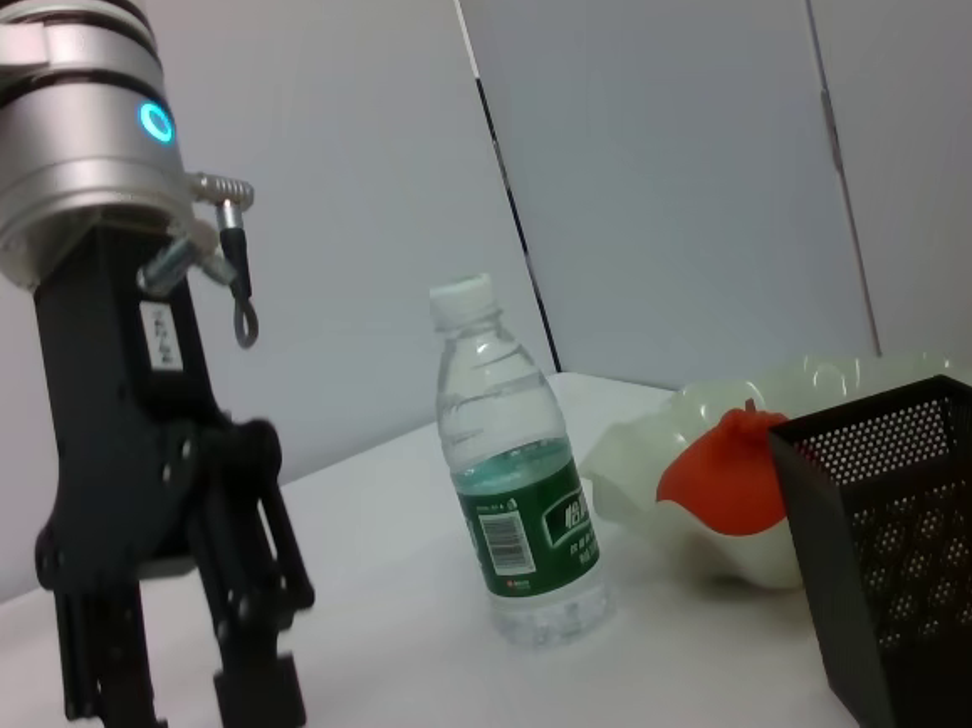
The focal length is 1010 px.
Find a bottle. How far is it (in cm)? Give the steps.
Pixel: (501, 425)
Edge pixels: (458, 283), (565, 641)
Span in the image = sqrt((565 - 458)^2 + (641 - 283)^2) = 374 px
Real span ≈ 17.9 cm
Distance = focal length * real span / span in the image = 1010 * 17.9 / 374 = 48.3 cm
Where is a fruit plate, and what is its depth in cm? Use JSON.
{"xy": [625, 467], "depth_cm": 56.9}
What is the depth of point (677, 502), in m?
0.478
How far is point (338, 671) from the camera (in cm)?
52.2
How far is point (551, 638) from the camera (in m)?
0.488
